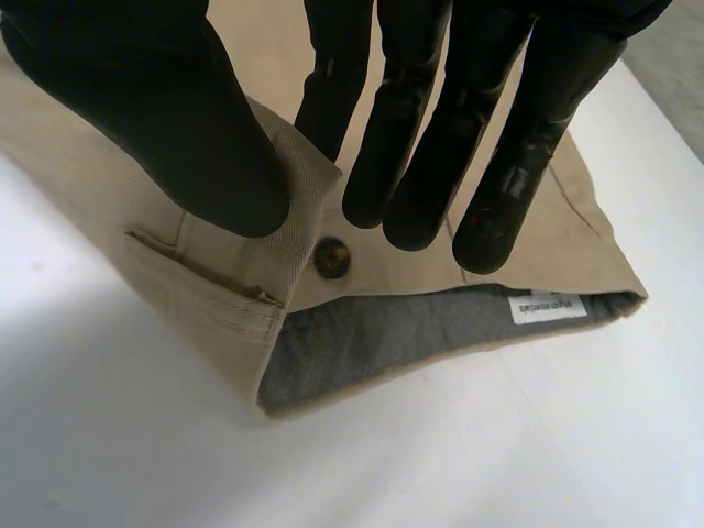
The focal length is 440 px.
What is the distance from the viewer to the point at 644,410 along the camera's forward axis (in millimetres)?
286

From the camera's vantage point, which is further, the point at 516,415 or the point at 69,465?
the point at 516,415

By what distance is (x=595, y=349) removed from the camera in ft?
0.94

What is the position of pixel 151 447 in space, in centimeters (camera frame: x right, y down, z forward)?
(-7.5, 7.1, 16.4)

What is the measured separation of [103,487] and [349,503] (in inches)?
3.81

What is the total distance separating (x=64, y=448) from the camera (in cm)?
15.4

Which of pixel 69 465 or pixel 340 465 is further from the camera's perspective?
pixel 340 465

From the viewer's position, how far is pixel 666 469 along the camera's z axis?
275 millimetres

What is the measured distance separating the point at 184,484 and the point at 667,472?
0.959ft

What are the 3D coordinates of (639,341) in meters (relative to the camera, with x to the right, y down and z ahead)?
(0.212, 0.059, 0.312)

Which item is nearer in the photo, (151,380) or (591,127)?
(151,380)

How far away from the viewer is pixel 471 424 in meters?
0.23

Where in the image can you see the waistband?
(292, 235)

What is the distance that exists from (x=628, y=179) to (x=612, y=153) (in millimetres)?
34

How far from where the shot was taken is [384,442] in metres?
0.20

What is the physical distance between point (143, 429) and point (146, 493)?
0.88 inches

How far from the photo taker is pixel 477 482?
0.22 m

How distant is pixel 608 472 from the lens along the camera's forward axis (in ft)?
0.83
